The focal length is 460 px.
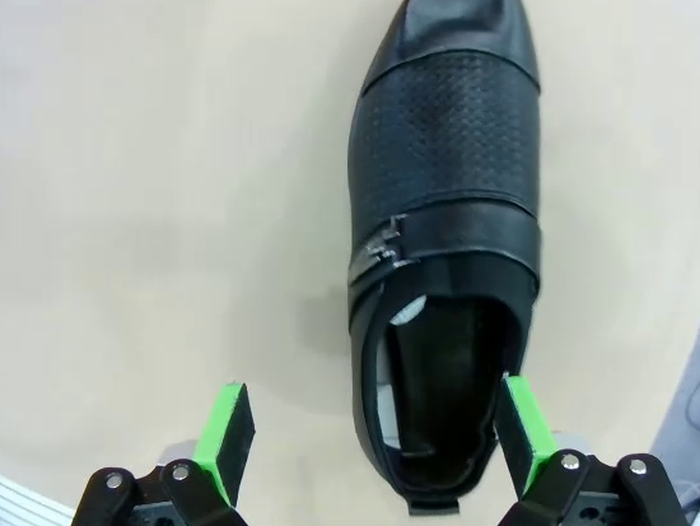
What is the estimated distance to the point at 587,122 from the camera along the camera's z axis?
0.234 metres

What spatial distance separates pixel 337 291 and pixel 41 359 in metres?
0.224

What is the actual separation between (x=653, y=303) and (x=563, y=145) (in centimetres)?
12.4

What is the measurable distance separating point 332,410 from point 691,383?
4.995 feet

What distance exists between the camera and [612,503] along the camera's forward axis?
0.263 ft

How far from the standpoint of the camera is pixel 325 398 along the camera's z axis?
27.5 centimetres

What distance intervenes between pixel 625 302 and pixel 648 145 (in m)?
0.100

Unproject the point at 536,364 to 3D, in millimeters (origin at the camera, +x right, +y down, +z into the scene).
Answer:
(116, 64, 267)

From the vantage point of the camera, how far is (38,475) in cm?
30.2

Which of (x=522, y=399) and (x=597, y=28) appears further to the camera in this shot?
(x=597, y=28)

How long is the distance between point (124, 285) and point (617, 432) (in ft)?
1.148

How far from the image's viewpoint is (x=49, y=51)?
0.754 feet

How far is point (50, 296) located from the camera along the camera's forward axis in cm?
26.5

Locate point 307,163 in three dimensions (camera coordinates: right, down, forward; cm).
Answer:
(-2.3, -5.3, 24.4)

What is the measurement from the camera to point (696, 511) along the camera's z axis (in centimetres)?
133.5

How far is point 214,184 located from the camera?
0.248 metres

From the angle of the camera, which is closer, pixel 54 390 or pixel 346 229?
pixel 346 229

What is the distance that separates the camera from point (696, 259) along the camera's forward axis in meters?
0.250

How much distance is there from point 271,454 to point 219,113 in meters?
0.214

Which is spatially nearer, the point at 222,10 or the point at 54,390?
the point at 222,10

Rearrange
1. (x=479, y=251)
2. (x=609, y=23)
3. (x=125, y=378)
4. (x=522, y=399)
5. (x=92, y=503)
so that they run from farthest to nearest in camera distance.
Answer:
1. (x=125, y=378)
2. (x=609, y=23)
3. (x=479, y=251)
4. (x=522, y=399)
5. (x=92, y=503)

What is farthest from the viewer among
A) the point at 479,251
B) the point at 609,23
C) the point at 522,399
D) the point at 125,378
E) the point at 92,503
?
the point at 125,378

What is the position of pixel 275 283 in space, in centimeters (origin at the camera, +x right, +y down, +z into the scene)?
(-4.2, 1.2, 25.9)
